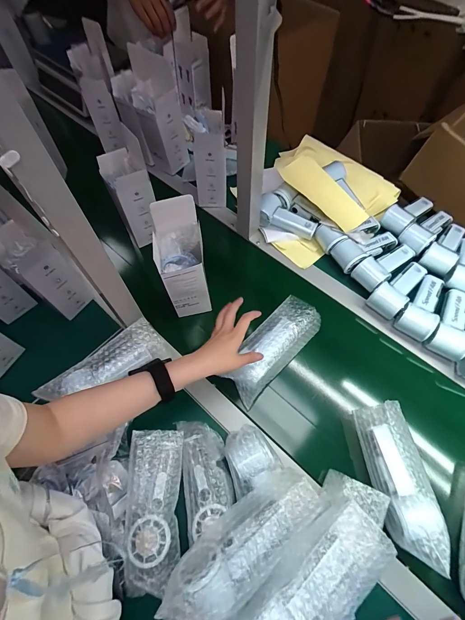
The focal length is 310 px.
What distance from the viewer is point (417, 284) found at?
25.01 inches

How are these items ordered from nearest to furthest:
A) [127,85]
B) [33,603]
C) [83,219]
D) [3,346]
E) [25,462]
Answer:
[33,603]
[25,462]
[83,219]
[3,346]
[127,85]

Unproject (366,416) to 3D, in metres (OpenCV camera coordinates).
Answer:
(0.216, 0.171, 0.493)

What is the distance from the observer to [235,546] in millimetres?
362

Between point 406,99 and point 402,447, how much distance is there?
1.734 metres

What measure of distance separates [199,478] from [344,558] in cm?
20.6

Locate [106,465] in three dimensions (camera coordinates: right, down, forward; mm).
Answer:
(-200, 247, 486)

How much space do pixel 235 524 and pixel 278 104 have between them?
755 millimetres

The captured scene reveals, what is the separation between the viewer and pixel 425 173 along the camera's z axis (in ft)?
3.193

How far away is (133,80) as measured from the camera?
28.08 inches

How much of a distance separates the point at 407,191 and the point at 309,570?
112.0cm

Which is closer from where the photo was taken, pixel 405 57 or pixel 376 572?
pixel 376 572

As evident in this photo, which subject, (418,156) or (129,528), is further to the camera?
(418,156)

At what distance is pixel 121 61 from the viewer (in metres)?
0.913

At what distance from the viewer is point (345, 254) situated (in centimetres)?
64.8

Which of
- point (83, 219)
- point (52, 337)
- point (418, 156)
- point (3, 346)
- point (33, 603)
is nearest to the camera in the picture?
point (33, 603)

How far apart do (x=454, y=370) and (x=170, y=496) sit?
0.538 m

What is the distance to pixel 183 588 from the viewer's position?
0.340m

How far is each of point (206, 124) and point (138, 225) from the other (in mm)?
256

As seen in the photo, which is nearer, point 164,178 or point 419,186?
point 164,178

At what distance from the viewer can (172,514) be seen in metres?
0.428

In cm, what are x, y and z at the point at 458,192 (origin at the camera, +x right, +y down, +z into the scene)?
(68.7, -35.5, 93.1)

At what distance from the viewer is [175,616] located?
32.2 centimetres
